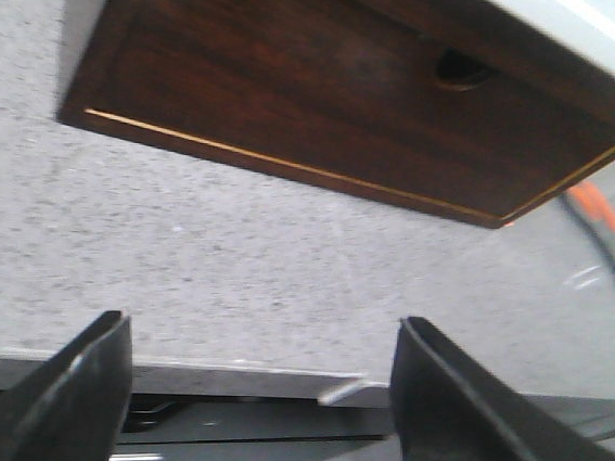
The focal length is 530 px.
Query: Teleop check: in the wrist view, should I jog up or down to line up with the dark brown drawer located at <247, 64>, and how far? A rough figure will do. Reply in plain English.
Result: 44 mm up relative to the gripper axis.
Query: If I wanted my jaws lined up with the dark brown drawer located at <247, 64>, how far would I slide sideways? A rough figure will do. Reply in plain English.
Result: My estimate is 7 mm left.
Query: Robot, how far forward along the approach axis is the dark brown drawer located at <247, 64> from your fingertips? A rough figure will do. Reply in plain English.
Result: About 152 mm along the axis.
